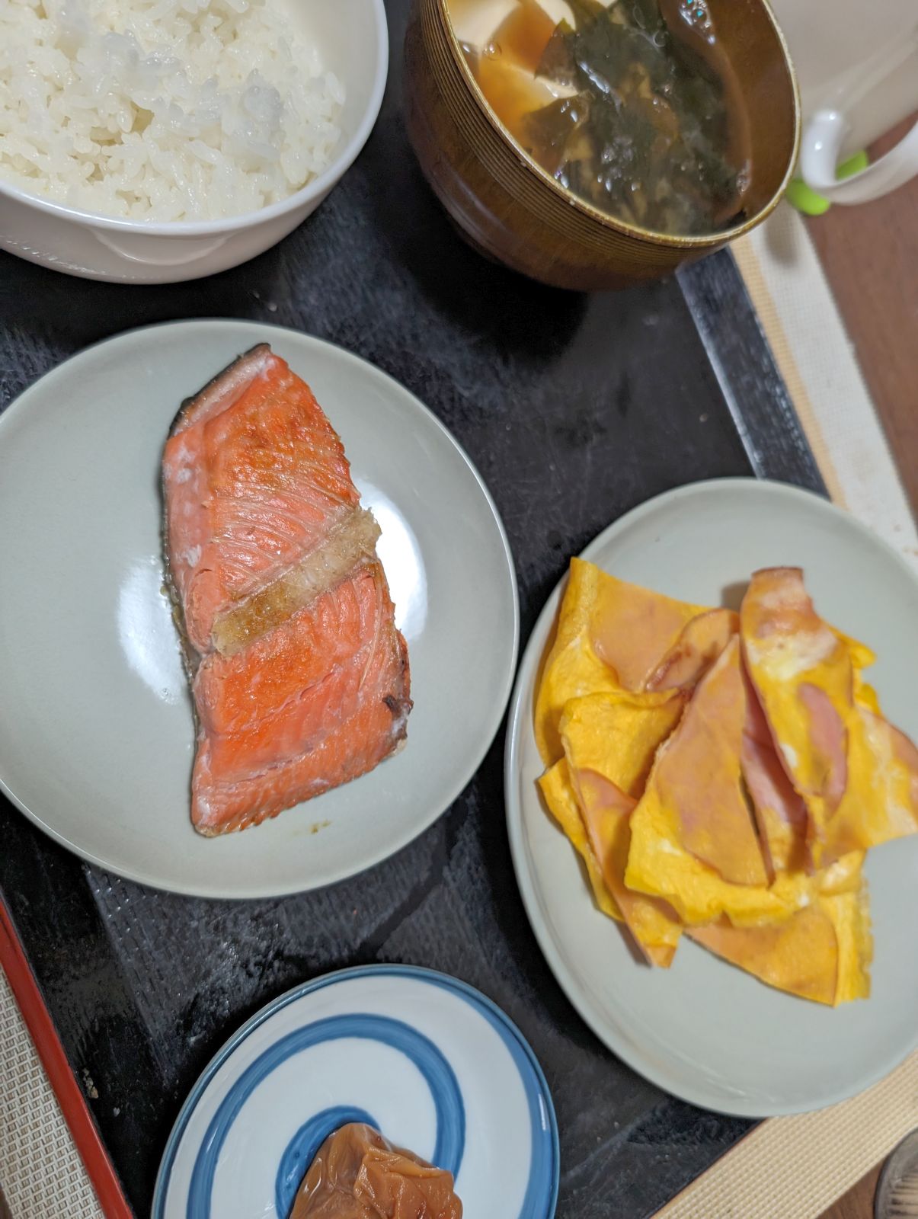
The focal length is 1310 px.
Operator: What is the length of the grilled salmon fillet at column 276, row 600 at its widest or tallest, whichever is longer in cm? Digits only.
Robot: 12.7
Operator: Can I get the width of the grilled salmon fillet at column 276, row 600 in cm? Digits only.
Robot: 6.0
Operator: How far does the camera sit from the ham on omelet at column 722, row 775 in cm? Digits only.
Robot: 41.2
